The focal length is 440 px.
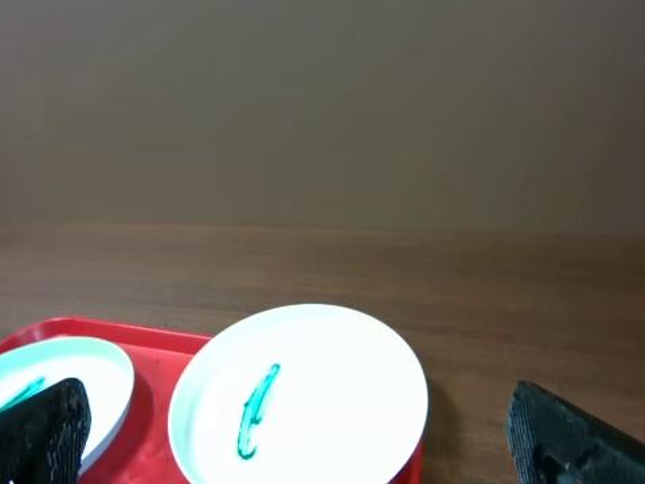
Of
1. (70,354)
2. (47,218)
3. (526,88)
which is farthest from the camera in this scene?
(47,218)

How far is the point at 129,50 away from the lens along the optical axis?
608 mm

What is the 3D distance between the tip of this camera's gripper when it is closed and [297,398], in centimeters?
25.2

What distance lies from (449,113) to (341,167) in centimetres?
15.5

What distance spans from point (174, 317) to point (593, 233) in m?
0.528

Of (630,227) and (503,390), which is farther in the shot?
(630,227)

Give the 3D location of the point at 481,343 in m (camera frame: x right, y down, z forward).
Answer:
(0.141, 0.090, 0.396)

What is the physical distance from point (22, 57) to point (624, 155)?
2.809ft

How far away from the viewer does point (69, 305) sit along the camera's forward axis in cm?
50.3

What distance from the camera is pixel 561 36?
0.490 metres

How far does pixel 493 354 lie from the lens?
1.254 feet

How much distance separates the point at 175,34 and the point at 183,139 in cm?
14.5

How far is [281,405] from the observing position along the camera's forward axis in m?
0.327

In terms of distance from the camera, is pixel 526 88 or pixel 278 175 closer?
pixel 526 88

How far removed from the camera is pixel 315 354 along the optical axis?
369 mm

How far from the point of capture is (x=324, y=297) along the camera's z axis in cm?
48.4

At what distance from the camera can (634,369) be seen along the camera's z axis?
35.6 cm

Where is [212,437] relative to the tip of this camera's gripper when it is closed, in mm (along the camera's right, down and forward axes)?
(-72, 103, 208)

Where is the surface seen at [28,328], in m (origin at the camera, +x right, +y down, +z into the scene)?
(-0.304, 0.090, 0.432)

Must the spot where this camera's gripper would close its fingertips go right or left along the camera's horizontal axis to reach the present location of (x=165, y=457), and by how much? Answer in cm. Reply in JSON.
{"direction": "left", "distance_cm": 10.5}

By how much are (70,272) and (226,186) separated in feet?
0.830

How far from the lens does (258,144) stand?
0.626 metres

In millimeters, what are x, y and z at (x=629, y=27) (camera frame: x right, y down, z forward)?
(323, -226, 474)

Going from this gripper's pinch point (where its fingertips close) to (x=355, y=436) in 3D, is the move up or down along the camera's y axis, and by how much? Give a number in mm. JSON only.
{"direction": "down", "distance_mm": 98}

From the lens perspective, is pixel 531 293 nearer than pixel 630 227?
Yes

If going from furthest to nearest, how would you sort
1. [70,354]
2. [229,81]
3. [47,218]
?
[47,218], [229,81], [70,354]

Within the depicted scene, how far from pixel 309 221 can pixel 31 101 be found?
500 mm
